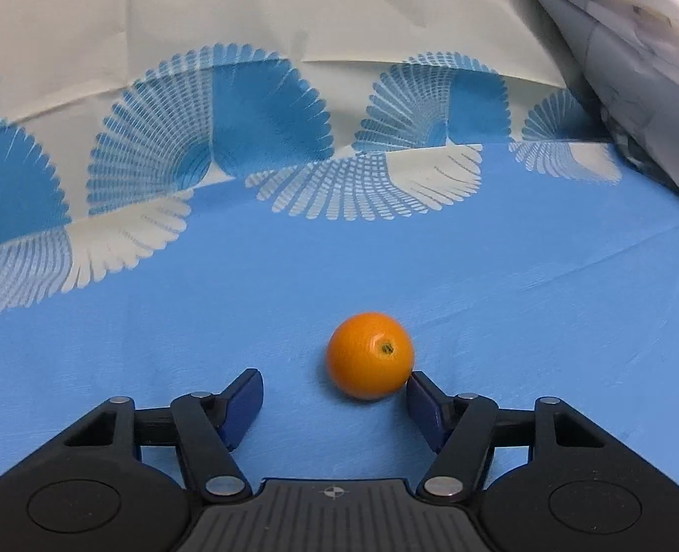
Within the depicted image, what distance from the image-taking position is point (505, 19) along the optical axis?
401 mm

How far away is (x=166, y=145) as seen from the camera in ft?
1.055

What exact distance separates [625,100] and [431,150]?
409mm

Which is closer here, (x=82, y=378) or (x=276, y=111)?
(x=82, y=378)

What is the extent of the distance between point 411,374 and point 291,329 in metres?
0.076

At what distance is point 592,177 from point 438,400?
16.76 inches

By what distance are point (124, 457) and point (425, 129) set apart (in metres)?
0.454

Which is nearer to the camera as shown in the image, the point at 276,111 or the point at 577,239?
the point at 577,239

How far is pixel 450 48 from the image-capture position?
0.393 m

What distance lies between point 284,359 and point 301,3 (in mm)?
362

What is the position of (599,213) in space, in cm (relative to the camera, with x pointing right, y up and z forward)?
(25.5, 6.4, 29.6)

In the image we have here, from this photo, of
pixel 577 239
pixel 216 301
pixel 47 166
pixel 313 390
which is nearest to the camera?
pixel 313 390

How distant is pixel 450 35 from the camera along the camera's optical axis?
1.268ft

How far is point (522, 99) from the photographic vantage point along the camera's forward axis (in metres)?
0.459

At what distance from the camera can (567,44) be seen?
0.446m

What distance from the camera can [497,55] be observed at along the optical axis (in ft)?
1.361

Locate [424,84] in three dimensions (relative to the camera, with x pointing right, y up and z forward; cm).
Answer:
(10.3, 23.3, 40.1)

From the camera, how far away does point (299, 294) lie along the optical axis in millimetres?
210

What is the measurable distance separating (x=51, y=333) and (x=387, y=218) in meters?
0.256

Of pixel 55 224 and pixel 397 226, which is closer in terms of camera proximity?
pixel 397 226

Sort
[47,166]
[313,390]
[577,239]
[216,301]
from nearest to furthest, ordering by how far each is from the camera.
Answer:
[313,390], [216,301], [577,239], [47,166]

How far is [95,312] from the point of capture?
7.92 inches

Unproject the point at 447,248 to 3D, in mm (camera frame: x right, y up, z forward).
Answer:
(74, 19, 247)
